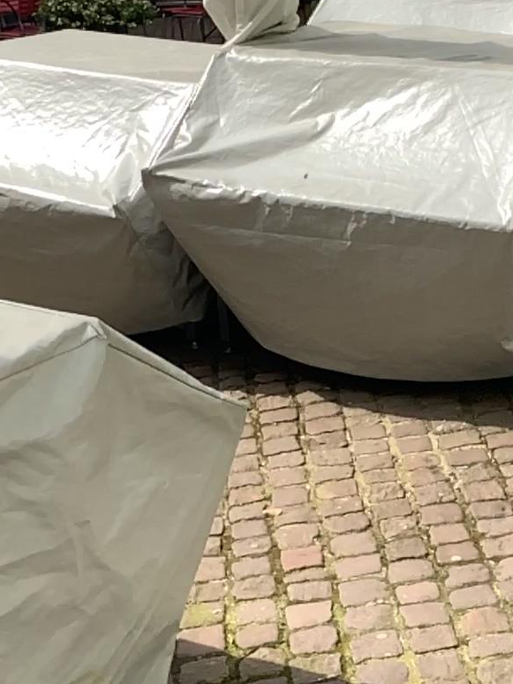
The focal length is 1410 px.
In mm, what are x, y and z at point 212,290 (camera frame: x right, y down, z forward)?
(-130, -155, 4253)

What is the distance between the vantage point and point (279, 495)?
138 inches

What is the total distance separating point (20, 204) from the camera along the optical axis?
4.63 m

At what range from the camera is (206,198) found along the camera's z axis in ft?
13.2

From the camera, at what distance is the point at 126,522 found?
89.7 inches

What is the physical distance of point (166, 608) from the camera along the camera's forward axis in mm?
2461

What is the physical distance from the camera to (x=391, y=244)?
12.0ft

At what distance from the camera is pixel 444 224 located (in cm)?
356

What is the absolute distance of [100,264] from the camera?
14.3ft

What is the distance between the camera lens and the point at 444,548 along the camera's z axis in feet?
10.2
